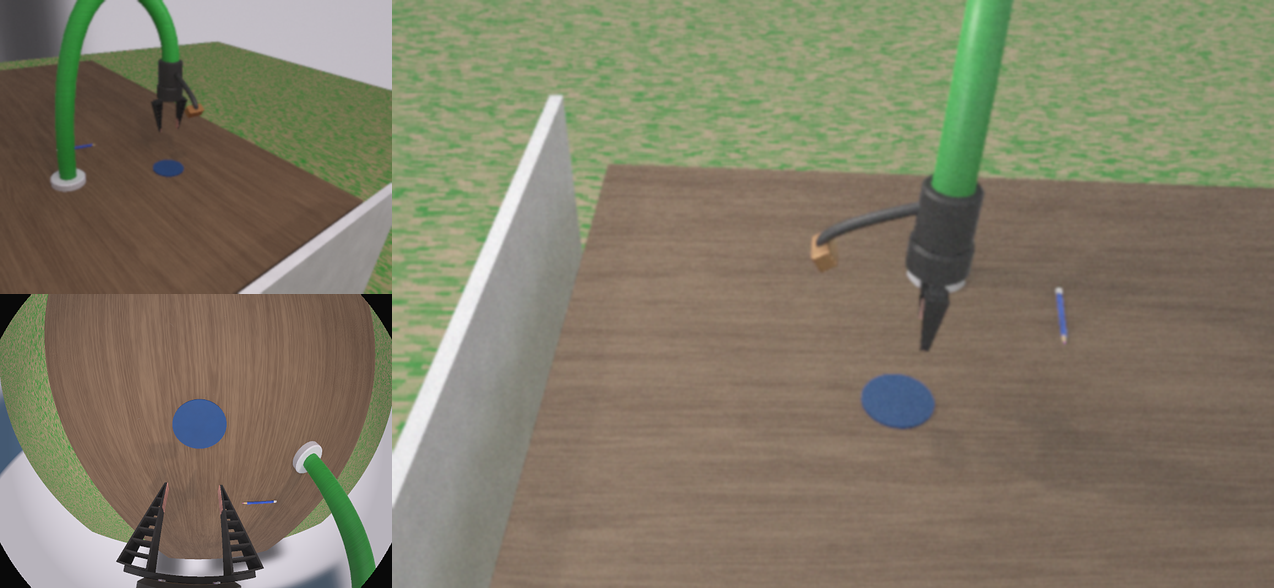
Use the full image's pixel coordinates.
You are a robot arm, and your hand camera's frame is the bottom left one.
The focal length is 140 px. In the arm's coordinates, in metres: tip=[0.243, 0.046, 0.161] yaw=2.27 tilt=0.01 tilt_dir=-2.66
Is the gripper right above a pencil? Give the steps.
Pencil: at (259, 502)
Spot straight below the gripper: (195, 433)
Error right in the image: about 0.207 m
Error up in the image: about -0.223 m
Image right, in the arm's axes = (cos(yaw), sin(yaw)) = (cos(2.27), sin(2.27)) = (-0.644, 0.765)
Image up, in the arm's axes = (-sin(yaw), cos(yaw)) = (-0.765, -0.644)
Move = error right * image right + error up * image up = 0.207 * (-0.644, 0.765) + (-0.223) * (-0.765, -0.644) = (0.037, 0.302) m
Target = tip + move = (0.243, 0.046) + (0.037, 0.302) = (0.280, 0.348) m
Length of the move = sqrt(0.037^2 + 0.302^2) = 0.304 m
Lined up (within 0.02 m)? 0.304 >= 0.02, so no
